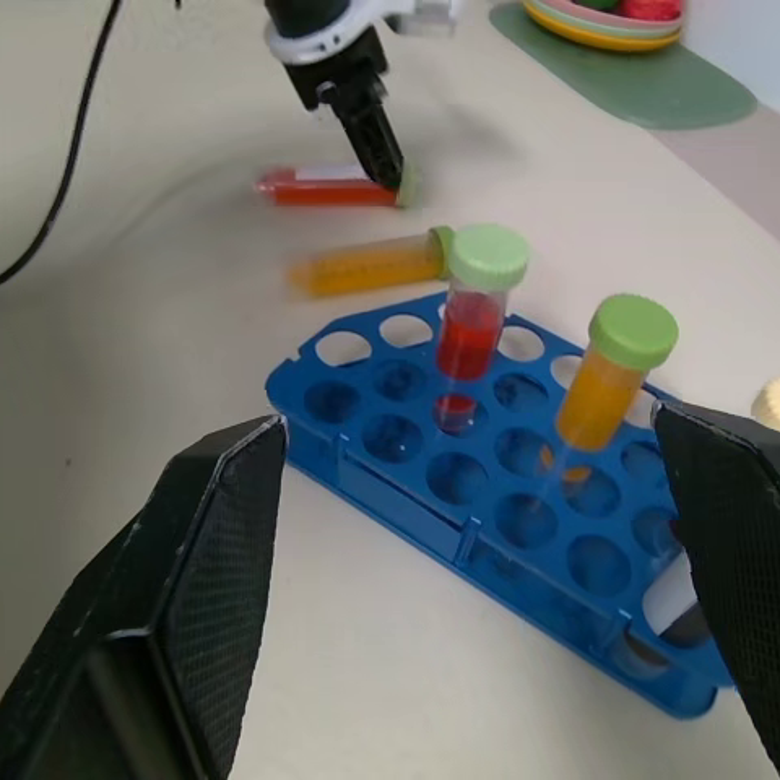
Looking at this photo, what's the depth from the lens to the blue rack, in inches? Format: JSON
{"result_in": 10.6}

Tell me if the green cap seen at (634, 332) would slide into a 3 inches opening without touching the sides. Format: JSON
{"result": true}

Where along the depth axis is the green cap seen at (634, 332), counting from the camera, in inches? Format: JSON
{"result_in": 9.9}

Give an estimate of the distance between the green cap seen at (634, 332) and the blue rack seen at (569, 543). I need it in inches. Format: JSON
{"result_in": 3.6}

